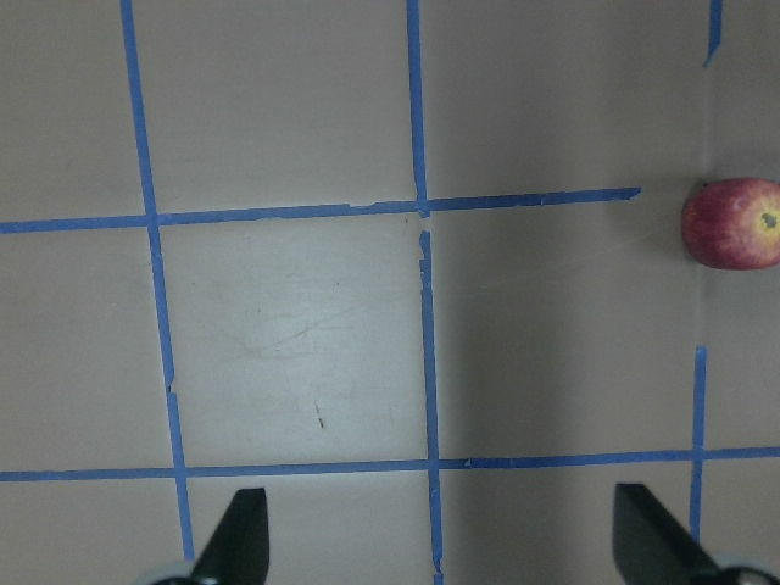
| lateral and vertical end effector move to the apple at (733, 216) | Right: 24.0 cm, then up: 8.6 cm |
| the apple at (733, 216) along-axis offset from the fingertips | 27.6 cm |
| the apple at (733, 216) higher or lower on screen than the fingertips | Higher |
